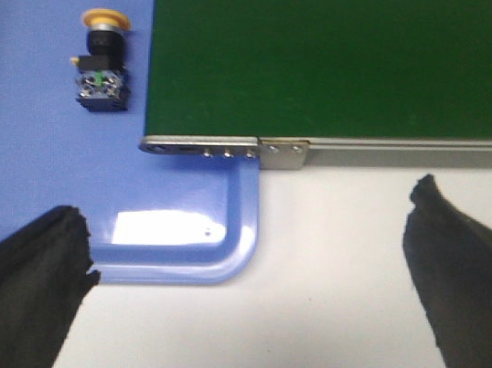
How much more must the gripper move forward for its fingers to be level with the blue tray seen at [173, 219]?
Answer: Roughly 8.0 in.
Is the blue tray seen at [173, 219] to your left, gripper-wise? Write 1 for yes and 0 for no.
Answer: 1
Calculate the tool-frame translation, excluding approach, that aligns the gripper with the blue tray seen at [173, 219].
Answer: Left by 2.1 in and down by 4.4 in.
